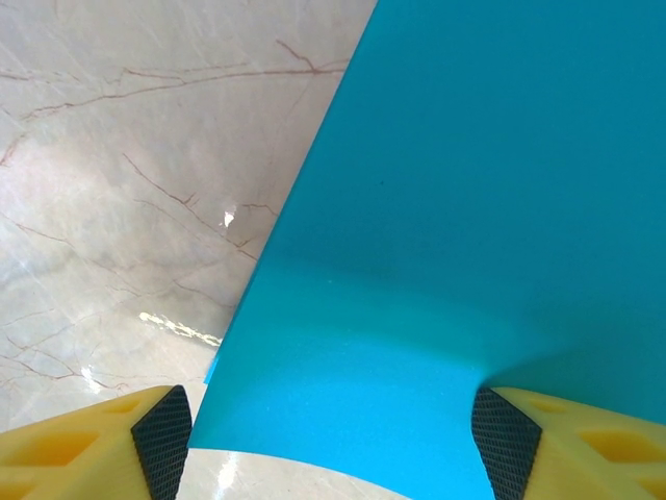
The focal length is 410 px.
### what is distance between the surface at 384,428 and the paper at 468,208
~6 cm

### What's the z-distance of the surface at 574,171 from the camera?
~7 cm

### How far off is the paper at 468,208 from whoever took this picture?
~7 cm

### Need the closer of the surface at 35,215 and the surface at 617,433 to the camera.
the surface at 617,433

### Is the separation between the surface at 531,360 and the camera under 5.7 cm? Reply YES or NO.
NO

